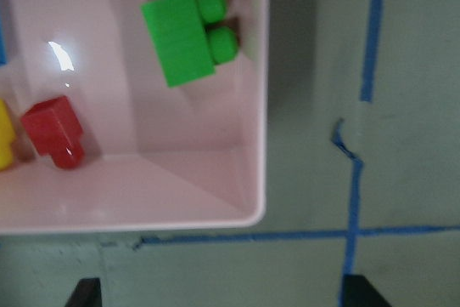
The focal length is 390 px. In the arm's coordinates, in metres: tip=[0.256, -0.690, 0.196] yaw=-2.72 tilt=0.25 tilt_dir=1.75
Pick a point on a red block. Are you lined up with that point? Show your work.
Red block: pixel (51, 125)
Where the gripper would land: (218, 136)
Offset right in the picture ≈ -0.135 m
Offset up in the picture ≈ 0.017 m
Picture right, in the arm's axes = (cos(yaw), sin(yaw)) = (cos(-2.72), sin(-2.72)) = (-0.912, -0.409)
Picture up, in the arm's axes = (-sin(yaw), cos(yaw)) = (0.409, -0.912)
Move = offset right * picture right + offset up * picture up = -0.135 * (-0.912, -0.409) + 0.017 * (0.409, -0.912) = (0.130, 0.040) m
Goal = tip + move = (0.256, -0.690) + (0.130, 0.040) = (0.386, -0.650) m
Distance to move = sqrt(0.130^2 + 0.040^2) = 0.136 m
Lined up (within 0.02 m)? 0.136 >= 0.02, so no
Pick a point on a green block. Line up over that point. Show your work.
Green block: pixel (189, 53)
Where the gripper would land: (218, 136)
Offset right in the picture ≈ -0.021 m
Offset up in the picture ≈ 0.075 m
Picture right, in the arm's axes = (cos(yaw), sin(yaw)) = (cos(-2.72), sin(-2.72)) = (-0.912, -0.409)
Picture up, in the arm's axes = (-sin(yaw), cos(yaw)) = (0.409, -0.912)
Move = offset right * picture right + offset up * picture up = -0.021 * (-0.912, -0.409) + 0.075 * (0.409, -0.912) = (0.050, -0.060) m
Goal = tip + move = (0.256, -0.690) + (0.050, -0.060) = (0.306, -0.750) m
Distance to move = sqrt(0.050^2 + (-0.060)^2) = 0.078 m
Already lined up (within 0.02 m)? 0.078 >= 0.02, so no
